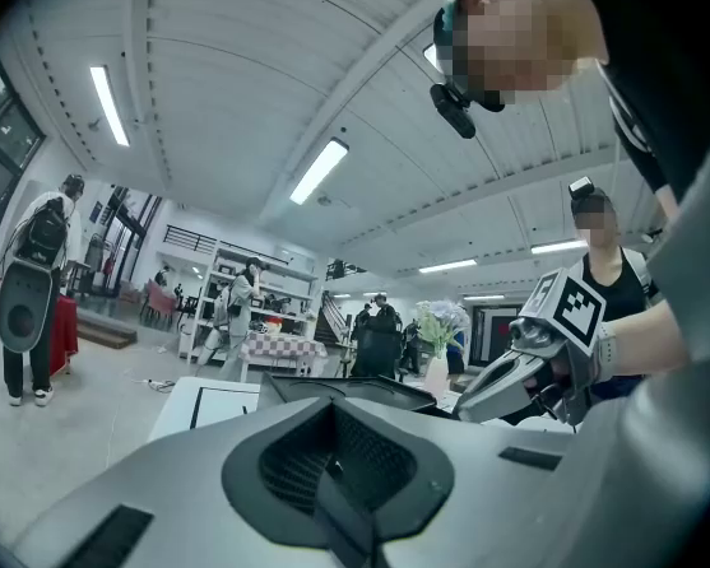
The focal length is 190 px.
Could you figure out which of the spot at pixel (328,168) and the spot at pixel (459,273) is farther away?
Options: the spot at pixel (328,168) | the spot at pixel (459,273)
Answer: the spot at pixel (459,273)
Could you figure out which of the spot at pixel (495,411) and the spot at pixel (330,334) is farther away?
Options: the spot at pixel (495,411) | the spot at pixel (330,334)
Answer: the spot at pixel (330,334)
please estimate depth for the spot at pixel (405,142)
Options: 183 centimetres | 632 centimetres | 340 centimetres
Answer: 183 centimetres
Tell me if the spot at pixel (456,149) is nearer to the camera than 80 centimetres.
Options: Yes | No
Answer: No
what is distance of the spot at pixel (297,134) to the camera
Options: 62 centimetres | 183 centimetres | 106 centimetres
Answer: 183 centimetres
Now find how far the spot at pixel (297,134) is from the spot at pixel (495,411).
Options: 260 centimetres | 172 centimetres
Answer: 260 centimetres
